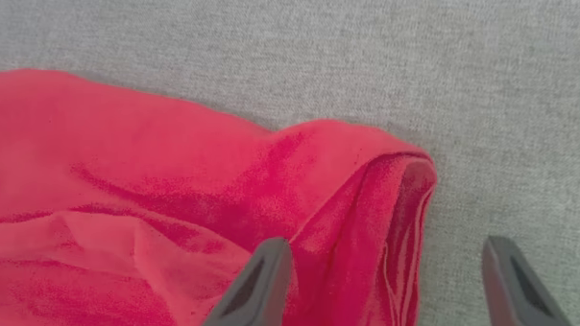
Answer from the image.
pixel column 299, row 82 depth estimate (cm): 19.5
d(pixel column 12, row 148, pixel column 311, row 214) (cm): 13.5
camera distance difference pixel column 11, row 33 vs pixel column 305, row 212 (cm): 11.7
farther one between pixel column 12, row 148 and pixel column 311, row 214: pixel column 12, row 148
